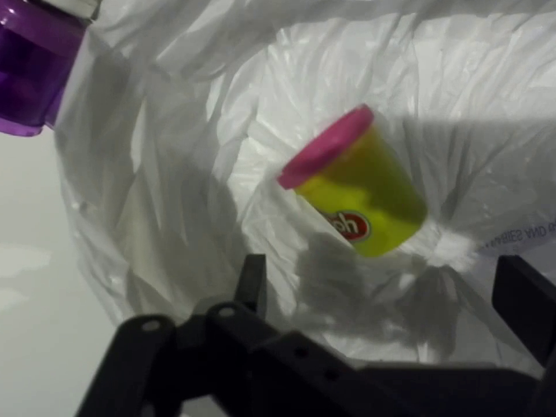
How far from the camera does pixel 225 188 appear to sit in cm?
21.8

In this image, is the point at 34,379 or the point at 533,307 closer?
the point at 533,307

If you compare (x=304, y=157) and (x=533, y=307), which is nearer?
(x=533, y=307)

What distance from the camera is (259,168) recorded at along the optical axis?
21.6 centimetres

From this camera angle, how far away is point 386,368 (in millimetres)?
96

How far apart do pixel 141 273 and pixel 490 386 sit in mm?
144

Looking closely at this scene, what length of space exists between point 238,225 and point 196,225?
0.021 meters

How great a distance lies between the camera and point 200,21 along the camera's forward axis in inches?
6.66

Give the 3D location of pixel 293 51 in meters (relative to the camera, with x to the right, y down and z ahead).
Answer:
(0.008, -0.074, 0.201)

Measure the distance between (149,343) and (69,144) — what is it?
0.264ft

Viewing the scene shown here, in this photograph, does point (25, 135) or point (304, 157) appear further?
point (25, 135)

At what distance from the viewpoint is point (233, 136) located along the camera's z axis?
8.37 inches

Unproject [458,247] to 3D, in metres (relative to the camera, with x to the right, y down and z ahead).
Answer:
(0.087, 0.019, 0.201)

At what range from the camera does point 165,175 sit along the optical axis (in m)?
0.198

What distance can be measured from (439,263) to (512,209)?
42 mm

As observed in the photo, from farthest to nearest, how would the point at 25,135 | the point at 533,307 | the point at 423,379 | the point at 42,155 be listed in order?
the point at 42,155, the point at 25,135, the point at 533,307, the point at 423,379

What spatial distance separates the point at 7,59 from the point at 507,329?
0.852ft

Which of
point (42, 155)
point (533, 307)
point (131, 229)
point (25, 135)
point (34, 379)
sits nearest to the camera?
point (533, 307)

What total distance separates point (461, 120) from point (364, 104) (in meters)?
0.050

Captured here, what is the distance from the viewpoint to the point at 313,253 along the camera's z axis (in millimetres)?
217

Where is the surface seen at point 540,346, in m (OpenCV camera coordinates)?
(0.081, 0.043, 0.126)

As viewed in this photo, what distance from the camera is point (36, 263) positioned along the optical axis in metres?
0.257

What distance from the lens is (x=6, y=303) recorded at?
266mm
